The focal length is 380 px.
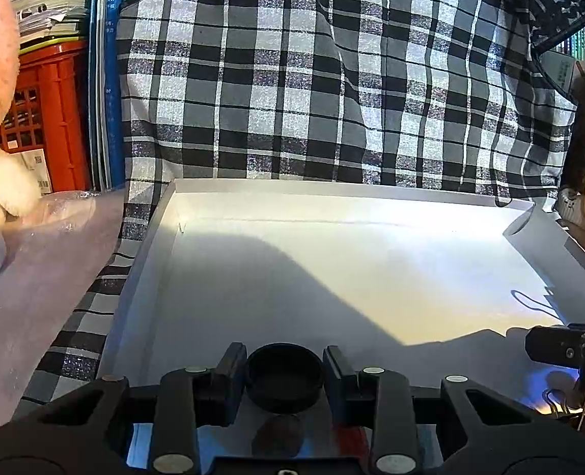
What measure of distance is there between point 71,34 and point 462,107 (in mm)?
331

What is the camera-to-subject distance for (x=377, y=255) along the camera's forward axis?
24.9 cm

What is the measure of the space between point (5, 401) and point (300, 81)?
0.856ft

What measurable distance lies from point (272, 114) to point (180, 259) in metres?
0.115

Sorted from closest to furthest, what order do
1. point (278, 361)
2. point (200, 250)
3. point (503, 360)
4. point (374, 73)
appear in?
point (278, 361), point (503, 360), point (200, 250), point (374, 73)

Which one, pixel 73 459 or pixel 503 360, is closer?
pixel 73 459

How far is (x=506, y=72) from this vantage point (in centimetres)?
28.7

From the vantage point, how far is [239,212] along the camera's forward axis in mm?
261

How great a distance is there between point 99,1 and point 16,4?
0.072 metres

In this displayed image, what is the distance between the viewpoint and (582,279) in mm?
220

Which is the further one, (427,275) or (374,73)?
(374,73)

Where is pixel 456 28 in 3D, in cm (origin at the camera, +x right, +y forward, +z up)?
(13.8, 26.5, 17.9)

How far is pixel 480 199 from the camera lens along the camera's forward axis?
28.3 cm

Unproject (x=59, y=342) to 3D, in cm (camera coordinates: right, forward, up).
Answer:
(-11.9, 16.2, -5.2)

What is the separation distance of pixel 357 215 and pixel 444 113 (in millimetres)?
118

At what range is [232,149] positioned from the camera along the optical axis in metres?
0.256

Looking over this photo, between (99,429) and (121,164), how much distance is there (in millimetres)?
292

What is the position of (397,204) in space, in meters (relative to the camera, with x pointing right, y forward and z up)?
(0.077, 0.271, 0.025)

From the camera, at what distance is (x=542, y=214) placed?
275mm

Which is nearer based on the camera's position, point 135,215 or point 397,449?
point 397,449

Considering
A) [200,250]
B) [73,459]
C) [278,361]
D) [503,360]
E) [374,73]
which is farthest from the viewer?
[374,73]

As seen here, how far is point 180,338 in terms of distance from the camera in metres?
0.177

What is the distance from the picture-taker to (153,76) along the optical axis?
232mm
